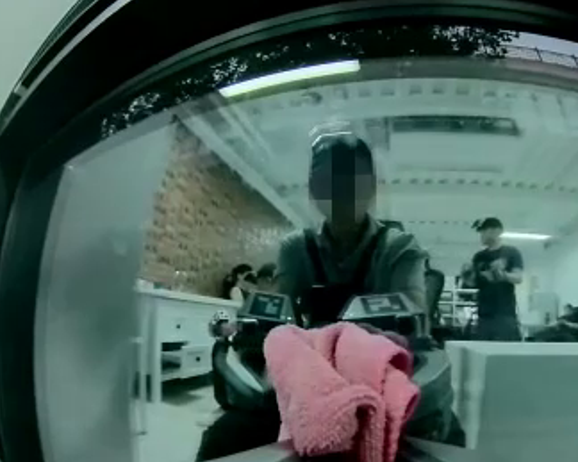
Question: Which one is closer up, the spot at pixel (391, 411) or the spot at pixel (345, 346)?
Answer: The spot at pixel (391, 411)

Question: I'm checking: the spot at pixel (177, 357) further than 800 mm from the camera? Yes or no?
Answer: Yes

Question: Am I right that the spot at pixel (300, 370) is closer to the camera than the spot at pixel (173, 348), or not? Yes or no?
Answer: Yes

